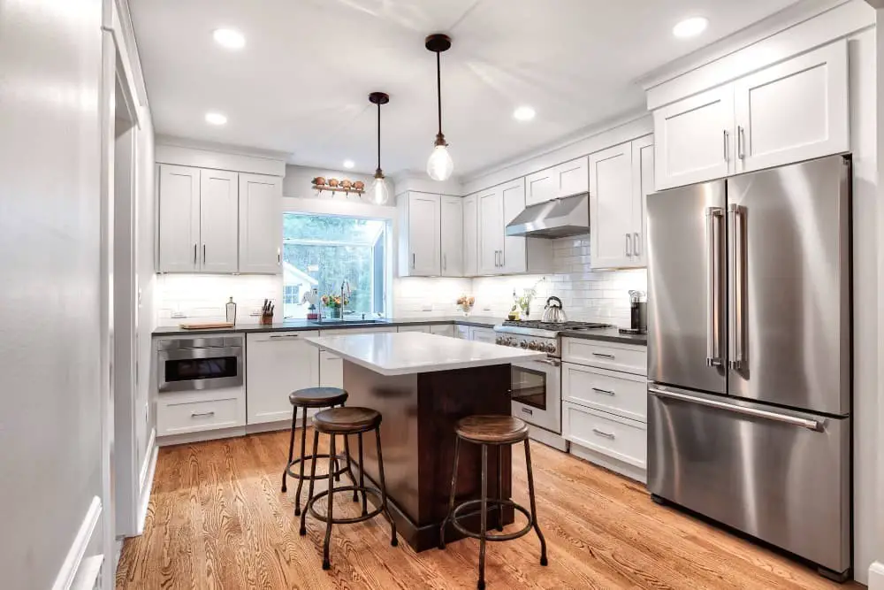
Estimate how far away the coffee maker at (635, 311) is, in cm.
375.8
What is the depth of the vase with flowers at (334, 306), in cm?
531.2
